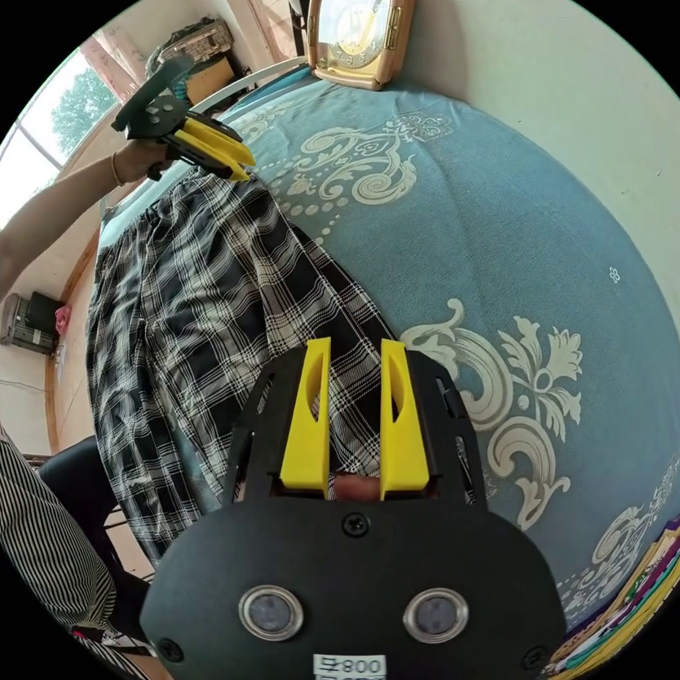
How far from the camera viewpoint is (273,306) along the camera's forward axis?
7.40 inches

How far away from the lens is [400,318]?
0.545ft

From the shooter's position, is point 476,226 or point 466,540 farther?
point 476,226

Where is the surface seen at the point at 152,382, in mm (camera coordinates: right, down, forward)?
(-203, 43, 197)

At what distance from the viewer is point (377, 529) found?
0.135ft

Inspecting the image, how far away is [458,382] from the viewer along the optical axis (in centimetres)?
14.5

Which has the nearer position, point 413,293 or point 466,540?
point 466,540

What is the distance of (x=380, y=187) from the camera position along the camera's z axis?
203 millimetres

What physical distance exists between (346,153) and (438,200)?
13.5cm

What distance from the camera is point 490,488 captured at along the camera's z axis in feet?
0.40

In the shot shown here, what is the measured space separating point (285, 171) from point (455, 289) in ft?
0.82

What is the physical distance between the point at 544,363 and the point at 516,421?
0.05 m

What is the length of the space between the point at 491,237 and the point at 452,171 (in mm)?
97

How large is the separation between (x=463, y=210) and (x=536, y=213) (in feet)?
0.29

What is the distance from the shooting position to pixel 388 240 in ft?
0.61

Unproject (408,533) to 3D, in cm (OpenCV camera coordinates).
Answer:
(1.5, 4.5, 3.9)

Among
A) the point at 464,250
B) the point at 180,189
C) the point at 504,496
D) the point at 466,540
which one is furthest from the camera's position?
the point at 180,189

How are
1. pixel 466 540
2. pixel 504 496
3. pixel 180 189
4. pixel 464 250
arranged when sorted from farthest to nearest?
1. pixel 180 189
2. pixel 464 250
3. pixel 504 496
4. pixel 466 540

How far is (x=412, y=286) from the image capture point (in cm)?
17.0

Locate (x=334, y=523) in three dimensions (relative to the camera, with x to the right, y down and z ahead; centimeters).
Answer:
(-0.2, 4.3, 4.3)

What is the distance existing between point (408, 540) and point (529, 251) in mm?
232

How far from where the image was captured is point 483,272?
15.9 centimetres

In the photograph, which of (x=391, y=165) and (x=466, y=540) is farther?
(x=391, y=165)
